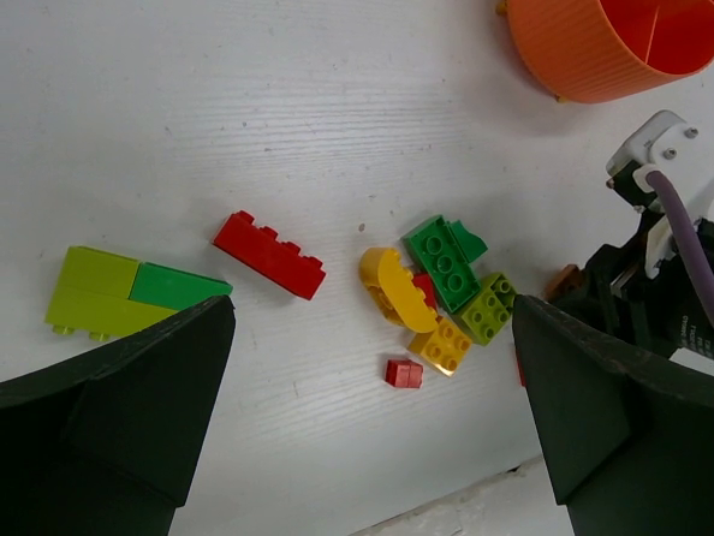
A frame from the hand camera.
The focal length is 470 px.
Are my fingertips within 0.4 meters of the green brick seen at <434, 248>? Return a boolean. True
